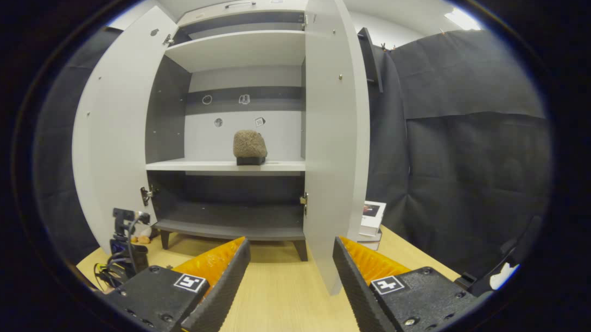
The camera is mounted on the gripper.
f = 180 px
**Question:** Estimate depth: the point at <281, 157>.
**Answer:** 675 mm.

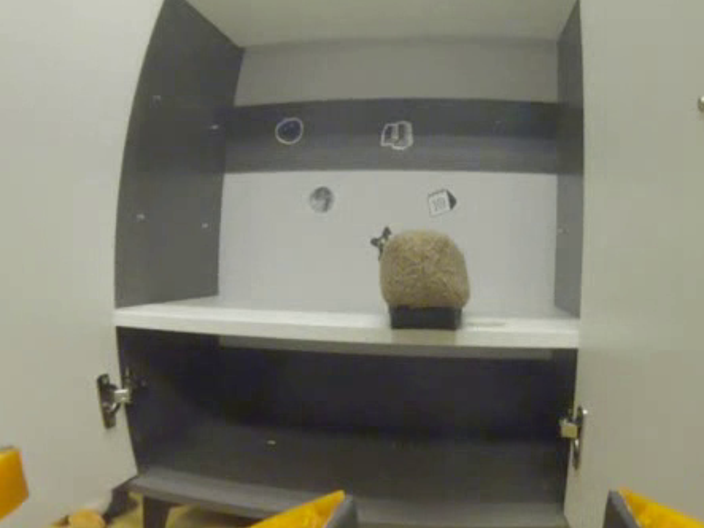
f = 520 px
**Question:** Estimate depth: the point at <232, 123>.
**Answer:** 768 mm.

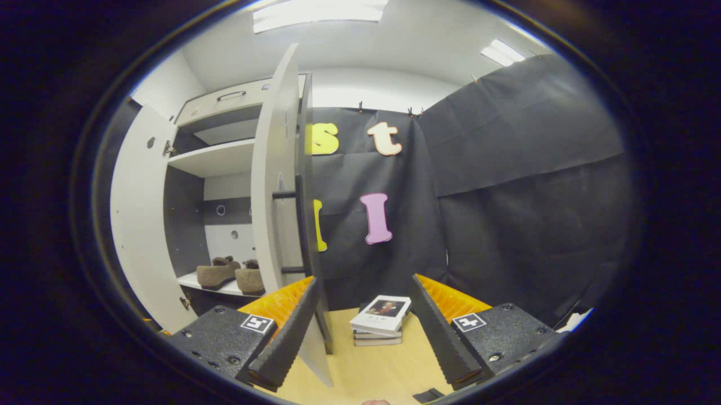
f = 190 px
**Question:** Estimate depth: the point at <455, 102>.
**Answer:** 826 mm.

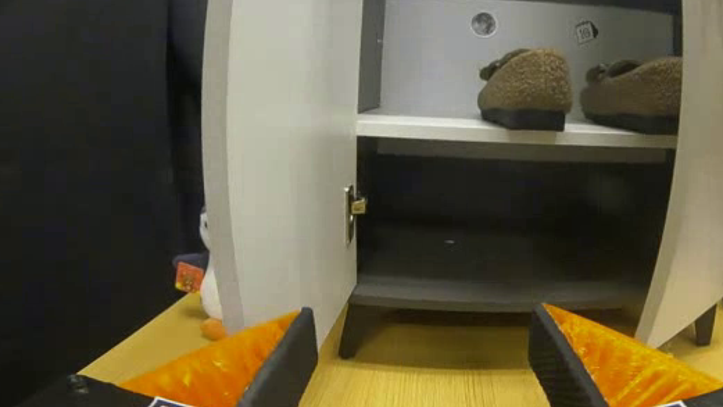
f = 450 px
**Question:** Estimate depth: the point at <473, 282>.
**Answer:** 506 mm.

